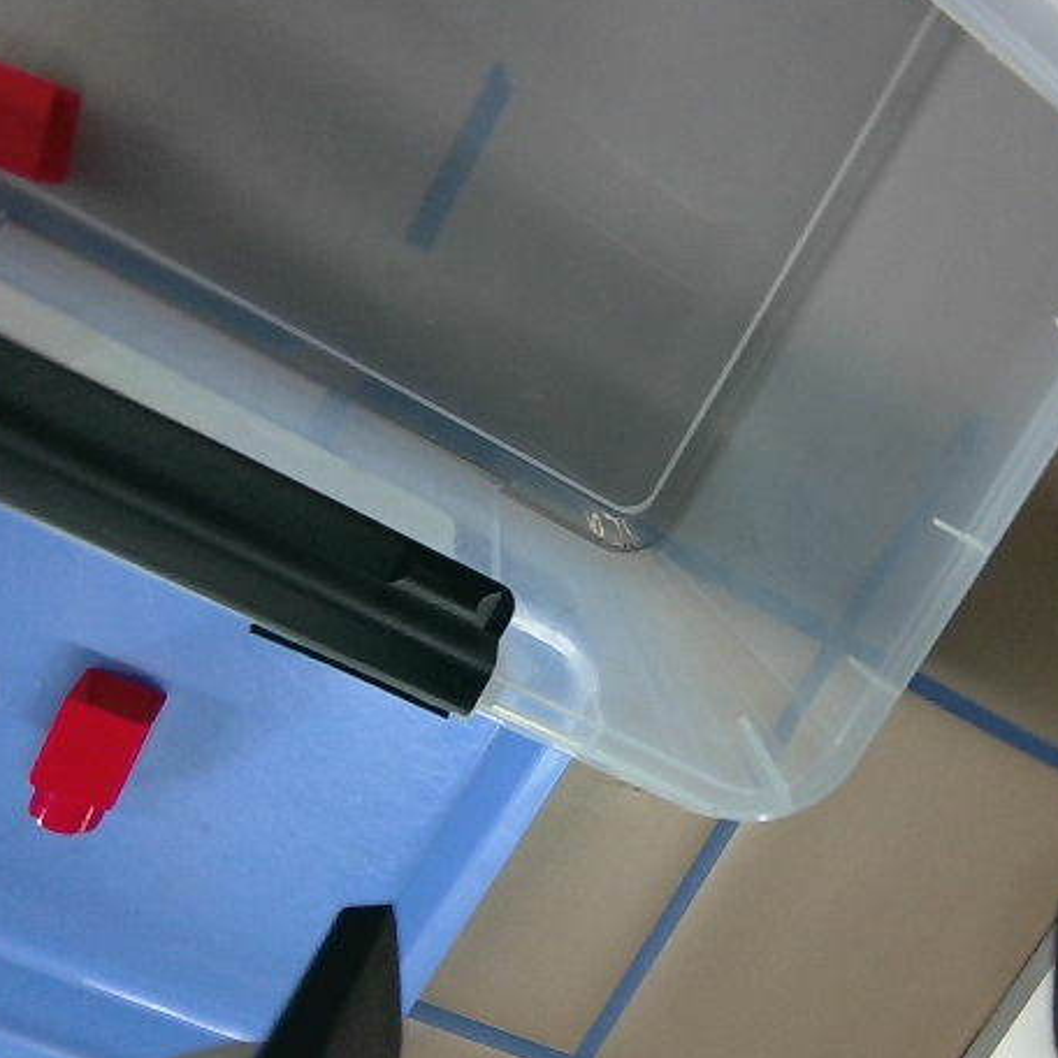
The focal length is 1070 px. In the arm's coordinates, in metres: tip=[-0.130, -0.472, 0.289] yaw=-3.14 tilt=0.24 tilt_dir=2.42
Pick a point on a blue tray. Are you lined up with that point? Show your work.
Blue tray: at (295, 792)
Where the gripper would land: (550, 491)
Offset right in the image: about -0.109 m
Offset up in the image: about -0.122 m
Image right, in the arm's axes = (cos(yaw), sin(yaw)) = (cos(-3.14), sin(-3.14)) = (-1.000, -0.002)
Image up, in the arm's axes = (-sin(yaw), cos(yaw)) = (0.002, -1.000)
Move = offset right * image right + offset up * image up = -0.109 * (-1.000, -0.002) + (-0.122) * (0.002, -1.000) = (0.109, 0.122) m
Goal = tip + move = (-0.130, -0.472) + (0.109, 0.122) = (-0.021, -0.350) m
Distance to move = sqrt(0.109^2 + 0.122^2) = 0.164 m
Lined up (within 0.02 m)? 0.164 >= 0.02, so no
